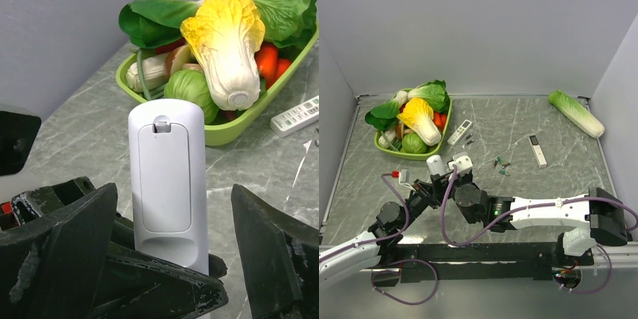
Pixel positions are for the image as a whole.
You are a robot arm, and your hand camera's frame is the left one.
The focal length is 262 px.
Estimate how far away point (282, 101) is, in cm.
49.5
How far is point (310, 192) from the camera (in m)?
0.39
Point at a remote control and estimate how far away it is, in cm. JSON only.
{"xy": [165, 180], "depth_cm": 14.6}
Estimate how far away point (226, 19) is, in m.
0.40
